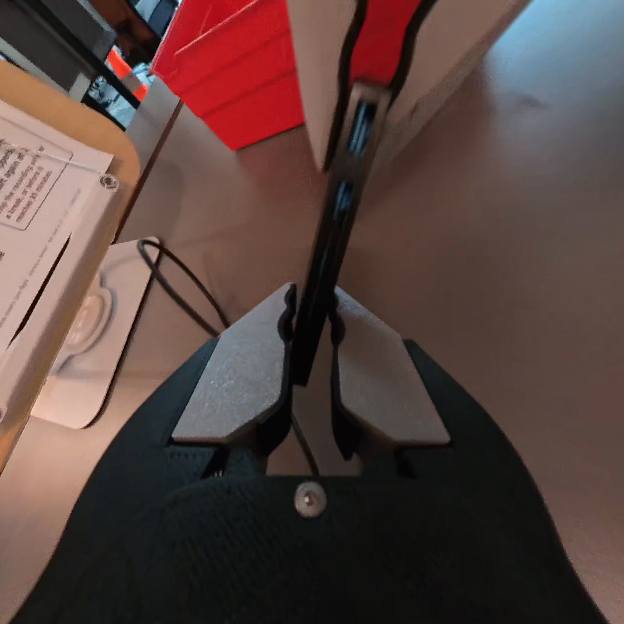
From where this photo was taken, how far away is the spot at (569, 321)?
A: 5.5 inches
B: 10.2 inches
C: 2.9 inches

A

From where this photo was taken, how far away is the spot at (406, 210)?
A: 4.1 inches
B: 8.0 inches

B

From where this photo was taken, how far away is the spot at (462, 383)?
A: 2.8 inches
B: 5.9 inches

B

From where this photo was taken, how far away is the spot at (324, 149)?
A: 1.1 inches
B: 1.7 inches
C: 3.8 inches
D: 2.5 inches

C

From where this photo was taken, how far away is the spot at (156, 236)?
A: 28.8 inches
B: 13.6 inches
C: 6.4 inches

B

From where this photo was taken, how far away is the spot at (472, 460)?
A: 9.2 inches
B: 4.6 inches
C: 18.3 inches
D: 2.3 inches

D

